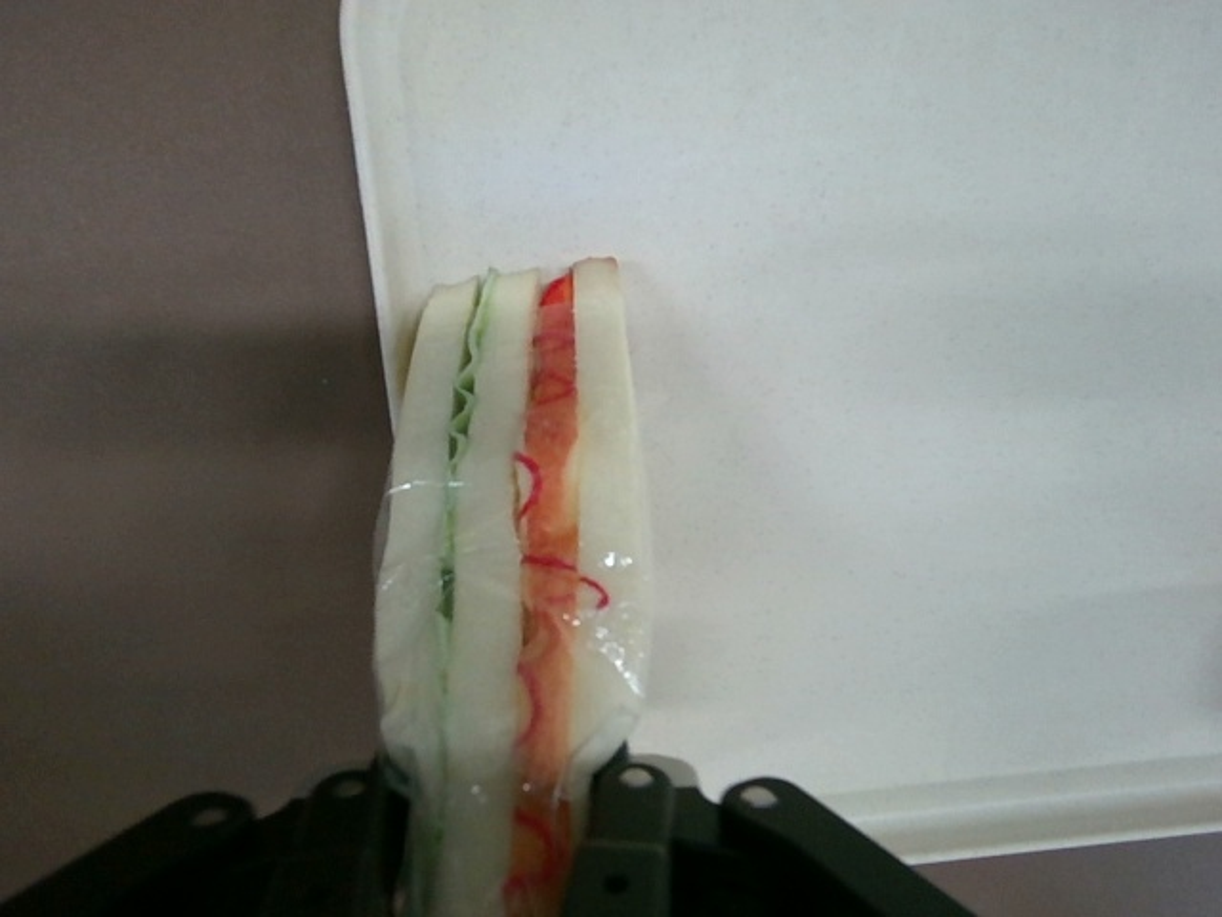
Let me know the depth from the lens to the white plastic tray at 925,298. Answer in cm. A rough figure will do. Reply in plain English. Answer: 20 centimetres.
